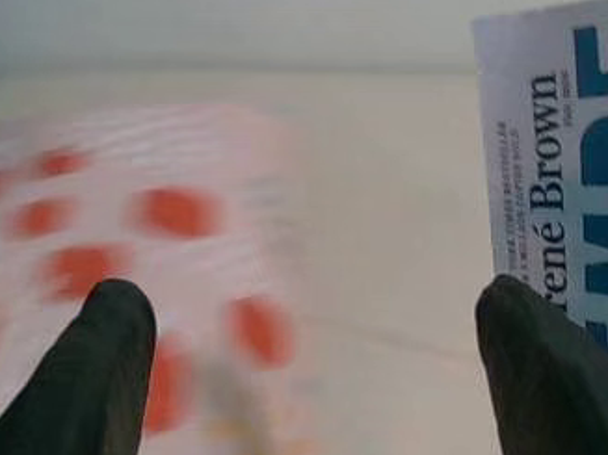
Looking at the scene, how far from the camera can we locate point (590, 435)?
7.5cm

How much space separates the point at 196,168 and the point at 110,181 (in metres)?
0.073

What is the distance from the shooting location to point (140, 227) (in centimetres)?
53.3

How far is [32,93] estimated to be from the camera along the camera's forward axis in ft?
3.016

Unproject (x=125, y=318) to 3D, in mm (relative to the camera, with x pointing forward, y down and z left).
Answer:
(96, 12, 23)

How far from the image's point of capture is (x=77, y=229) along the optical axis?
1.709ft

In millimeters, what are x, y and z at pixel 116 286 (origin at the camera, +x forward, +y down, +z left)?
(103, 8, 26)

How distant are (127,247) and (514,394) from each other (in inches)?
17.50

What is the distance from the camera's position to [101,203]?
1.798 ft

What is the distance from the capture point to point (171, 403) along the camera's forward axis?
0.425 m

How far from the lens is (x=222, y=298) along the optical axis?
0.505 meters

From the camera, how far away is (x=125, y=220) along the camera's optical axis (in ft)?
1.764

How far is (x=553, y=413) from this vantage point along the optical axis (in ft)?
0.272

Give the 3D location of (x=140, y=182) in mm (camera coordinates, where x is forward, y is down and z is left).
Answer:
(576, -35, 127)
